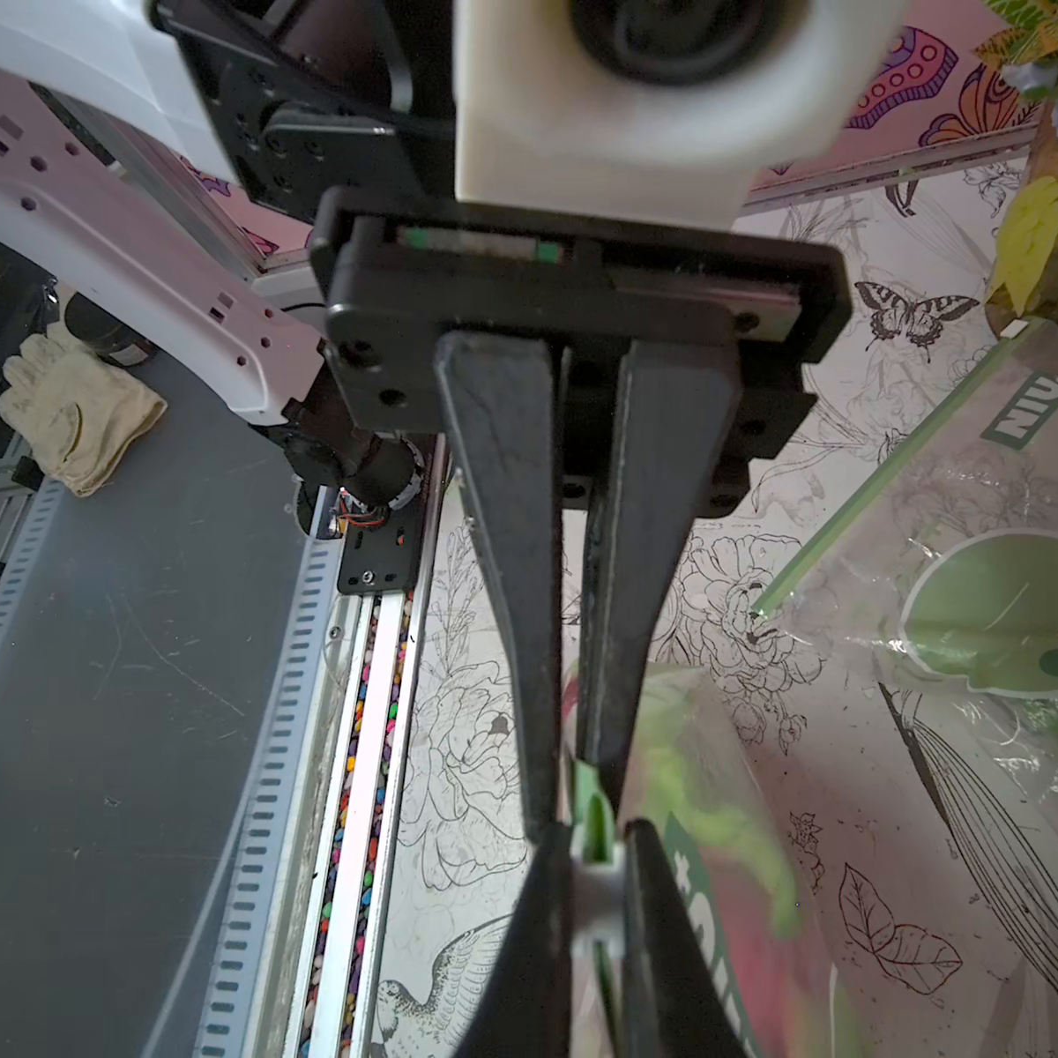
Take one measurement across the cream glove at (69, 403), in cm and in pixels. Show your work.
Physical span ≈ 12.0 cm
Opposite edges: (32, 448), (104, 363)
Apparent span = √((104 - 32)² + (448 - 363)²) = 111 px
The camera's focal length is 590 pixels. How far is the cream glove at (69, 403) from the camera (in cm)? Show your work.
Depth = focal length × physical span / apparent span = 590 × 12.0 / 111 = 63.8 cm
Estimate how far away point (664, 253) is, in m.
0.112
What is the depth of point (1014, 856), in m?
0.329
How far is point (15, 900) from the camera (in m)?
0.477
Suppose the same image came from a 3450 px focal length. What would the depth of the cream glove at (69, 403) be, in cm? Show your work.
Depth = focal length × physical span / apparent span = 3450 × 12.0 / 111 = 373.0 cm
